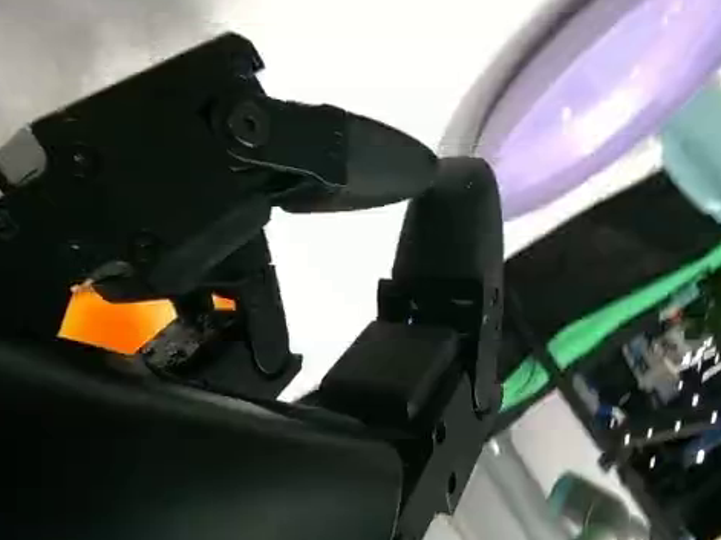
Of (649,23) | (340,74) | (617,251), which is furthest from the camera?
(617,251)

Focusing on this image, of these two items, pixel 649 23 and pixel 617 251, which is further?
pixel 617 251

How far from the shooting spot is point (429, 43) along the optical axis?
0.746 ft

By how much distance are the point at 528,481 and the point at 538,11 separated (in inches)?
68.93

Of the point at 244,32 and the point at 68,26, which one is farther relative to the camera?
the point at 244,32

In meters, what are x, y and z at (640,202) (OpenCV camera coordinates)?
(0.458, -0.111, 0.952)

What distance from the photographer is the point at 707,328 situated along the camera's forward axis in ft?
12.960

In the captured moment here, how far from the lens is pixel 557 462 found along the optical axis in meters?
1.794

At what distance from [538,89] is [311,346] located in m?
0.278

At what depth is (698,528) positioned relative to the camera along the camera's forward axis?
4.425 meters

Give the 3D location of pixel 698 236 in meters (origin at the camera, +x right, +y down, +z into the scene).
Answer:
(0.542, -0.055, 0.923)

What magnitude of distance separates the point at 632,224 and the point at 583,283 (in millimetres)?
129

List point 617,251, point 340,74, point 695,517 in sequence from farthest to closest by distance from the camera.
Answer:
point 695,517, point 617,251, point 340,74

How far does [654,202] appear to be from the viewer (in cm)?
94.8

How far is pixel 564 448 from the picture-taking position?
1.802 meters

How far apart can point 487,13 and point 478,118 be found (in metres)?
0.075

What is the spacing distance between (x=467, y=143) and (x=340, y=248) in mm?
90

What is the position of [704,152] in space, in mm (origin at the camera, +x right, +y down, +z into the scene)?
(275, -95, 462)

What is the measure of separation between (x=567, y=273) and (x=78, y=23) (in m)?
0.896

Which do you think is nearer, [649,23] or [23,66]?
[23,66]

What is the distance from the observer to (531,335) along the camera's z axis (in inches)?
35.99

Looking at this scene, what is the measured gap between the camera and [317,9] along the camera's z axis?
0.604 feet

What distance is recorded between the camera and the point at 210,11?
165 millimetres
